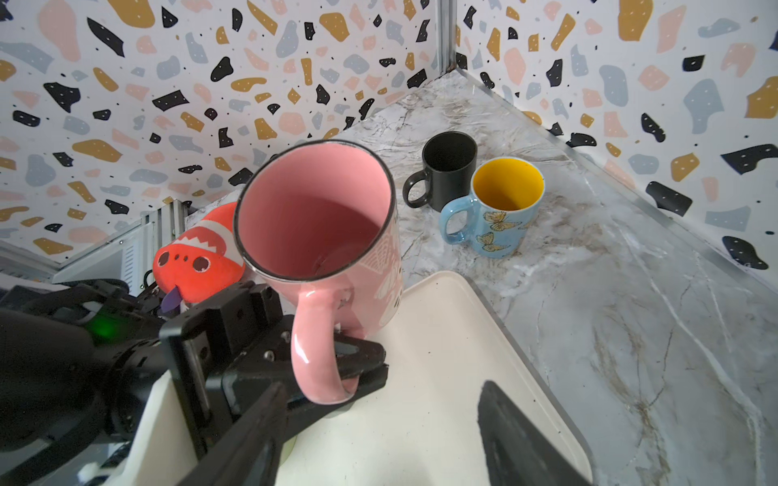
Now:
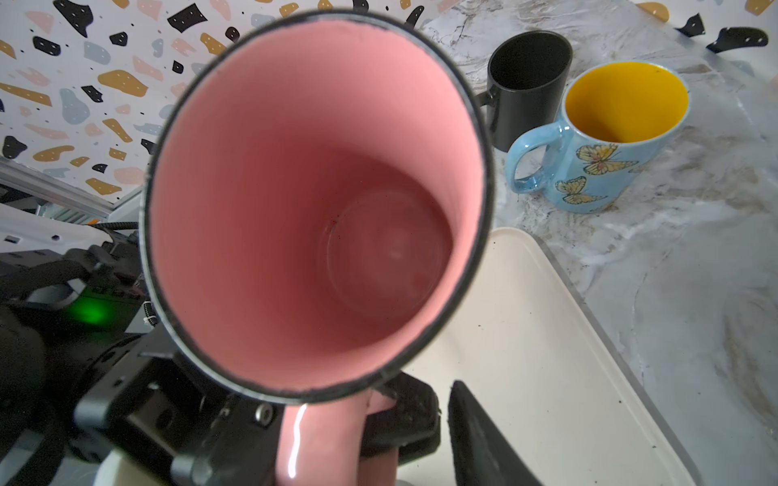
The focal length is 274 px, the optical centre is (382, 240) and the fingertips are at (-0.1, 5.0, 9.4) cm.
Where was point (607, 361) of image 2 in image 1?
[521, 368]
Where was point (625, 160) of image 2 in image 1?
[513, 221]
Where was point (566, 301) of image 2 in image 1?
[491, 325]
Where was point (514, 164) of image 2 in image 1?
[445, 223]
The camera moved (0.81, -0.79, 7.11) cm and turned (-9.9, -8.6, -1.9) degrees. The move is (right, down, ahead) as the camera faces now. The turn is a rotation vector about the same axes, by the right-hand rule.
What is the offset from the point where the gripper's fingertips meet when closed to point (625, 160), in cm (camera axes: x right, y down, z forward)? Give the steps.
In image 1: (513, 221)
Lens distortion: small
Without the rotation = (513, 221) rotated by (9.9, 8.6, 1.9) degrees = (574, 174)
Disparity in x = 574 − 625 = -51 px
Pixels from centre = 574 − 382 = 192 px
Depth = (focal length × move right − pixels from centre × move ahead) ÷ disparity = (274 × 0.81 − 192 × 7.11) ÷ (-51) = (221.94 − 1365.12) ÷ (-51) = -1143.18 ÷ (-51) = 22.4 cm
Right of the camera ≈ 19.9 cm
Down from the camera ≈ -6.1 cm
From the fingertips = (right, down, depth) − fingertips = (19.9, -6.1, 22.4) − (-0.1, 5.0, 9.4) = (20.0, -11.1, 13.0) cm
Is that point where the fingertips would close? no
